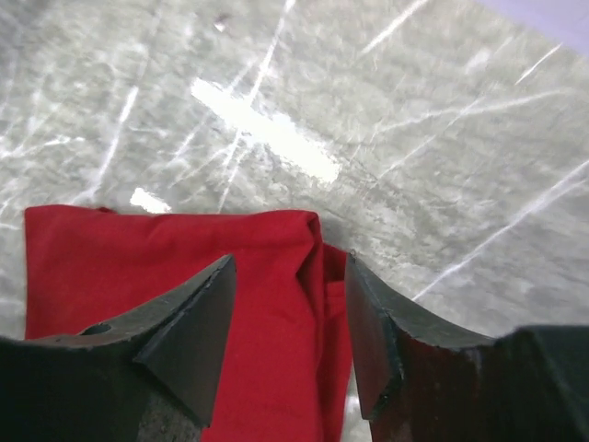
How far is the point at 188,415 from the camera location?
0.09 m

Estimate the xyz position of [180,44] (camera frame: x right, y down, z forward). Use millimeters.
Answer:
(-93, -134, 276)

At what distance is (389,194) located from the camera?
24.5 cm

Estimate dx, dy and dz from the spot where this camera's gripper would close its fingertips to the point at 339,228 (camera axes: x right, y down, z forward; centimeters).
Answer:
(3.1, -1.2, 10.5)

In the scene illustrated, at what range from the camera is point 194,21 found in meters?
0.27

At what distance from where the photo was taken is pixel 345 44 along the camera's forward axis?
0.25 meters

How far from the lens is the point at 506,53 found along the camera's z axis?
22.3cm

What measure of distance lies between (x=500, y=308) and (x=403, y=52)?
0.587 ft

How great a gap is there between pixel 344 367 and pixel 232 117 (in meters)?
0.20

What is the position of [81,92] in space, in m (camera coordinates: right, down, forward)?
(-0.185, -0.106, 0.301)

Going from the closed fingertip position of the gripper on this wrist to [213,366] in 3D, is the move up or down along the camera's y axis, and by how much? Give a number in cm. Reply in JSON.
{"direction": "down", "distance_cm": 2.8}

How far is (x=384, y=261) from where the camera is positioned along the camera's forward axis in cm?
24.8

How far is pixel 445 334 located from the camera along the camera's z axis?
0.07 metres

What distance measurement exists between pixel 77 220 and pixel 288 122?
0.582ft

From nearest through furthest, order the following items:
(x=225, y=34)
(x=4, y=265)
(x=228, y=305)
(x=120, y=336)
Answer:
(x=120, y=336)
(x=228, y=305)
(x=225, y=34)
(x=4, y=265)

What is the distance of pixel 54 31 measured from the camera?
30.4 centimetres

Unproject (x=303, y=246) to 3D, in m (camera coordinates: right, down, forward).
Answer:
(0.001, 0.016, 0.220)

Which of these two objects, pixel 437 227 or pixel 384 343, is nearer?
pixel 384 343

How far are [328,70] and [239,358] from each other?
213 millimetres

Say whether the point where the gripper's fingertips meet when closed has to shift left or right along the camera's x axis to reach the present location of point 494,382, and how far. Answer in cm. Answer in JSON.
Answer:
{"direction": "right", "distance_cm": 2.7}

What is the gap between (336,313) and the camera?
23.9 cm

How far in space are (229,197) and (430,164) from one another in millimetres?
145

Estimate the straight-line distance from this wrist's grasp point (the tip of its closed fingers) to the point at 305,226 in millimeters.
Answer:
69

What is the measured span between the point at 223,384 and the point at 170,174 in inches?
6.42

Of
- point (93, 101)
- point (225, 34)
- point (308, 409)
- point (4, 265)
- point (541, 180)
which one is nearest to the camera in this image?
point (541, 180)

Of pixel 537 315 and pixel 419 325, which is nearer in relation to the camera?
pixel 419 325
